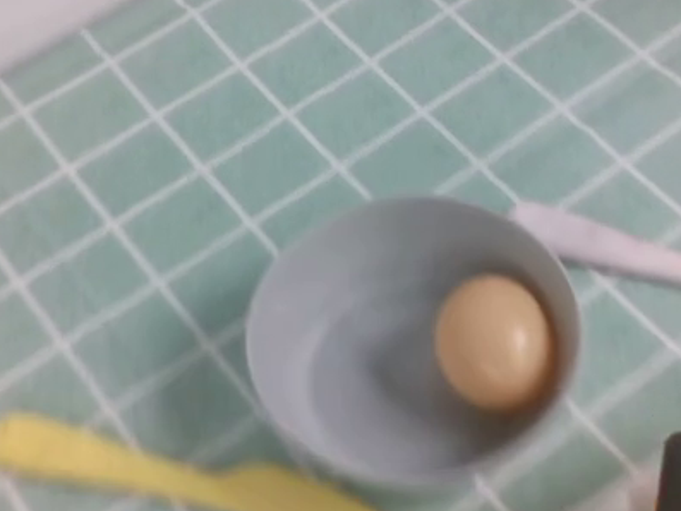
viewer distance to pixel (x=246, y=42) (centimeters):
54.7
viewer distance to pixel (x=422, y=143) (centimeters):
49.4
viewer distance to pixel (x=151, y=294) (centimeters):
46.7
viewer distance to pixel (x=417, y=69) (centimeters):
52.0
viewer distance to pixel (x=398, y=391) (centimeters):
41.9
